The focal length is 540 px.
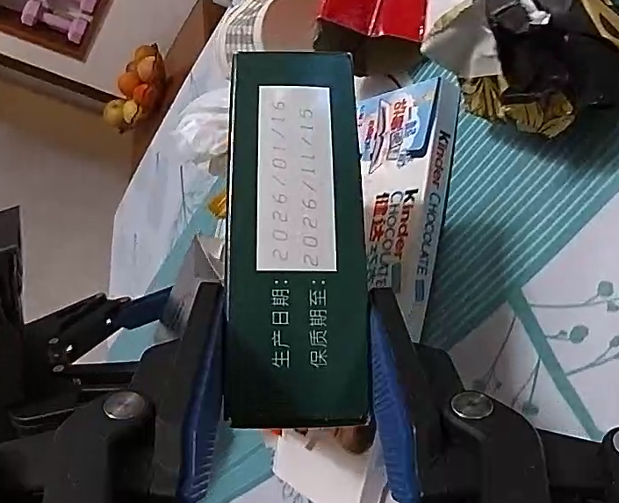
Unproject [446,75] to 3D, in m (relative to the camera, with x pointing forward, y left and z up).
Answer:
(0.209, -0.057, 0.070)

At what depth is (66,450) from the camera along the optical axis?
0.07 m

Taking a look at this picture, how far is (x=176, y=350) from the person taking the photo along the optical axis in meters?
0.10

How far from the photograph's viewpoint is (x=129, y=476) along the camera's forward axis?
7.1cm

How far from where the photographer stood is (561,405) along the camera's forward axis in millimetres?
132

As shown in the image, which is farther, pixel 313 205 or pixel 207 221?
pixel 207 221

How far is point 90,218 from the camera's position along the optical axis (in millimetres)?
2733

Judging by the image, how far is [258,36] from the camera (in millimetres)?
262

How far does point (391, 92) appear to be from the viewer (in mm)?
230

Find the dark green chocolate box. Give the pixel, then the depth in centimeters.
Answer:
(296, 238), 12.1 centimeters

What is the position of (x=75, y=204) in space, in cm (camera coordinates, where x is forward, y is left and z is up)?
(271.7, 125.8, 22.2)

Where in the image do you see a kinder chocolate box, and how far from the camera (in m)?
[410,184], 0.203 m

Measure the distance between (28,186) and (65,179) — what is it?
0.782ft

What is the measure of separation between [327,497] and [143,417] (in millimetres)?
147

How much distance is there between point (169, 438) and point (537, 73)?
123mm

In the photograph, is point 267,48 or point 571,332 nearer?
point 571,332

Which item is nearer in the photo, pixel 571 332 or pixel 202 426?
pixel 202 426

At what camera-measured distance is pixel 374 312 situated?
111mm
